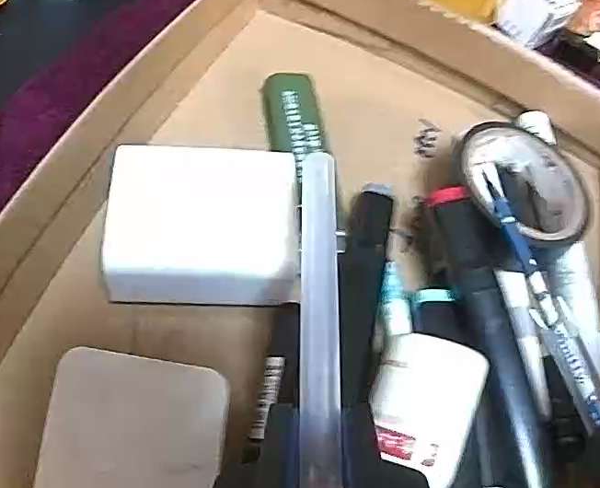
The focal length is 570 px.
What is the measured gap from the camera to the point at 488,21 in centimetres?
32.5

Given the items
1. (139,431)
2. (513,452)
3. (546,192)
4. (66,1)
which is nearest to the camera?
(139,431)

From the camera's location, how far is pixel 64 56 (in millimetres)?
232

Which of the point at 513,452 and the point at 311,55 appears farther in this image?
the point at 311,55

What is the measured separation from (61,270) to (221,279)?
5.8 cm

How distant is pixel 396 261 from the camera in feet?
0.658

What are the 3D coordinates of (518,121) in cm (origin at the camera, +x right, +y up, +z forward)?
(10.3, 5.9, 25.1)

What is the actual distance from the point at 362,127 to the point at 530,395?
0.427 ft

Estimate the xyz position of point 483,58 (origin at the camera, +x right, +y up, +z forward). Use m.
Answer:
(0.085, 0.087, 0.245)

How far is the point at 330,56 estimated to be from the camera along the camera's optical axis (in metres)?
0.257

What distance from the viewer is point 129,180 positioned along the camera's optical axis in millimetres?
161

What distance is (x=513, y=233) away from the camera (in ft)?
0.576

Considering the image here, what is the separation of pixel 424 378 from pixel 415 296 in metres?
0.046

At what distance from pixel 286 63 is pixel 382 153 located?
0.063 metres

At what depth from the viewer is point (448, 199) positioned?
18.3 cm

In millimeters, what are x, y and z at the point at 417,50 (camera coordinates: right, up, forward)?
(56, 94, 258)

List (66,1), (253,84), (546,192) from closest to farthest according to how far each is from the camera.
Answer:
(546,192) < (253,84) < (66,1)

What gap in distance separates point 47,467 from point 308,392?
0.220 feet

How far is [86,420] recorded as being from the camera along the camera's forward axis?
0.419 feet

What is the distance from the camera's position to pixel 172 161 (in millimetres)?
168

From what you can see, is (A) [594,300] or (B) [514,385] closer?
(B) [514,385]

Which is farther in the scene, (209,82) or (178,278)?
(209,82)

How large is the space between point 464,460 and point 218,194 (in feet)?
0.348
